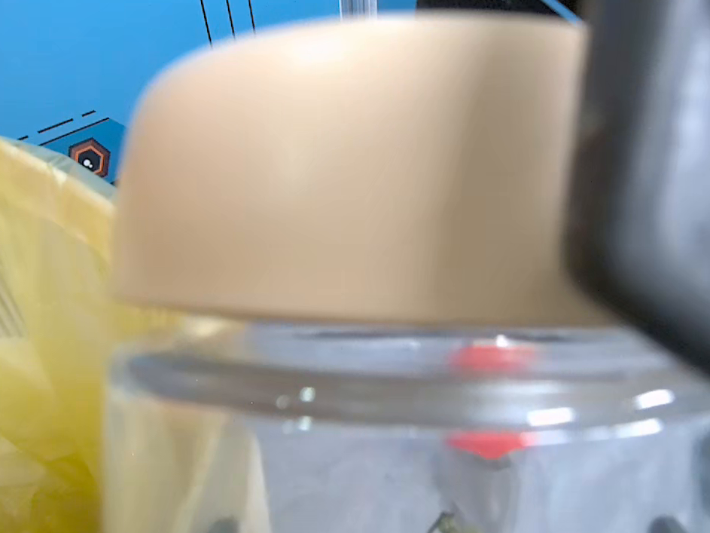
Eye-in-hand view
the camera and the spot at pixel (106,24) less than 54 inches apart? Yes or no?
yes

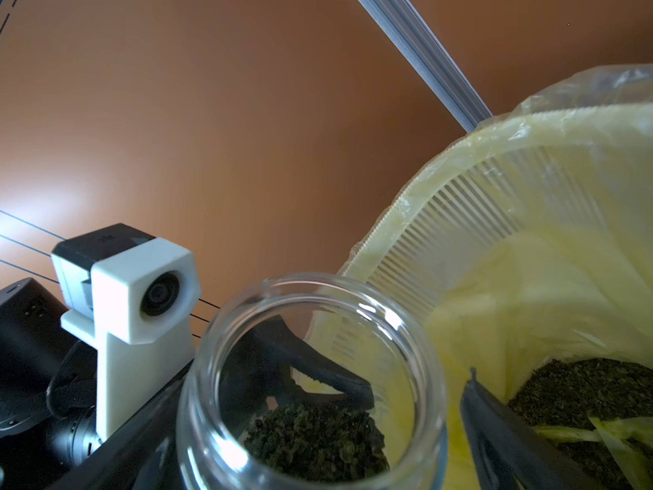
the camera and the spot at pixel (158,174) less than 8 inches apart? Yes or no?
no

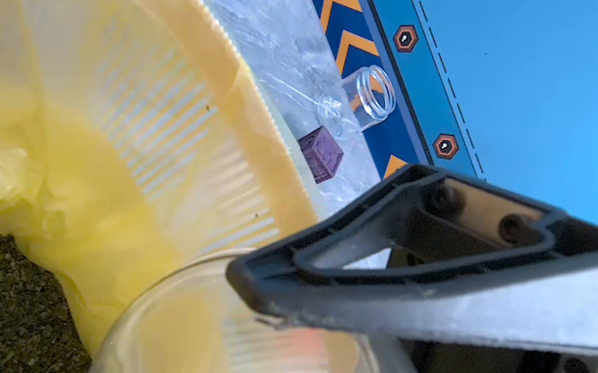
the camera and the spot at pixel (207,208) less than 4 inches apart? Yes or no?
no

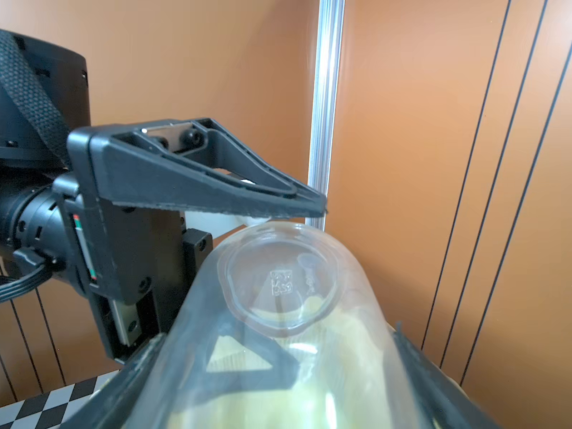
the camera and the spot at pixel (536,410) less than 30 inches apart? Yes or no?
yes

